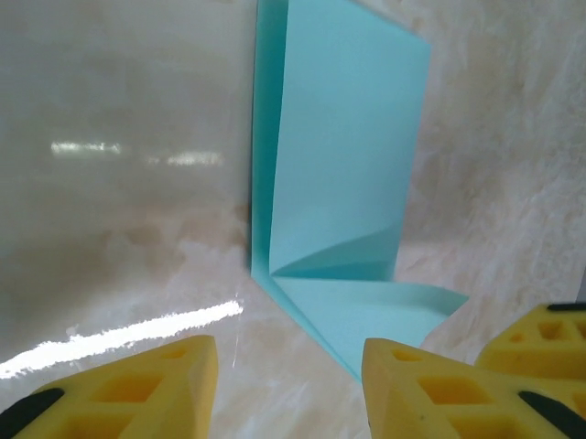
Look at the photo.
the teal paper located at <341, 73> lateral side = right
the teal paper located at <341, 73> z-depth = 0.143 m
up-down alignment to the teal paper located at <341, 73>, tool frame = up 0.063 m
